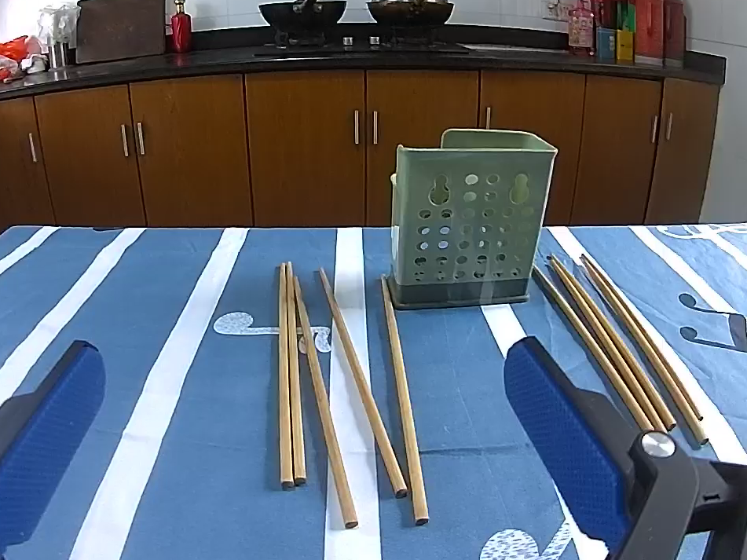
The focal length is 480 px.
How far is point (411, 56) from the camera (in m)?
1.447
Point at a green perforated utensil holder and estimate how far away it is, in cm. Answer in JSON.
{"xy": [467, 200], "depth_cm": 37.2}
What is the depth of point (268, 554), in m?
0.200
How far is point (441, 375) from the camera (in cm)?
32.8
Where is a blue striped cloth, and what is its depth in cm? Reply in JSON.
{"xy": [166, 544], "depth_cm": 20.1}
